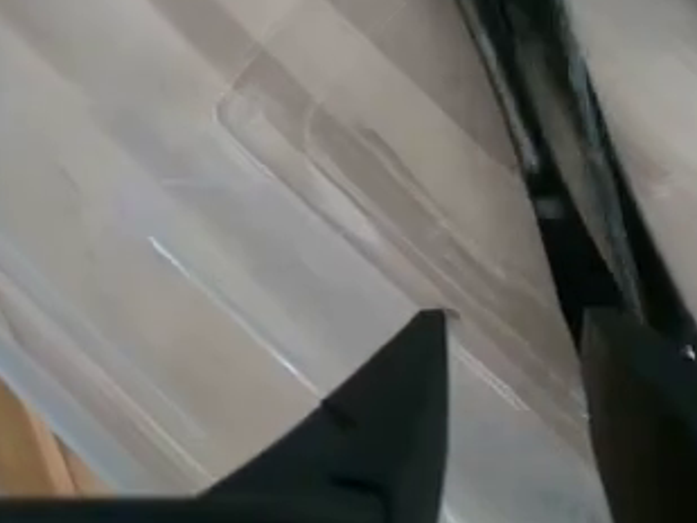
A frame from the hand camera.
the spot at pixel 172,402 depth from viewpoint - 264 millimetres.
viewer distance to the spot at pixel 46,71 - 272 millimetres.
distance between the spot at pixel 172,402 and the spot at pixel 325,19 - 142 millimetres.
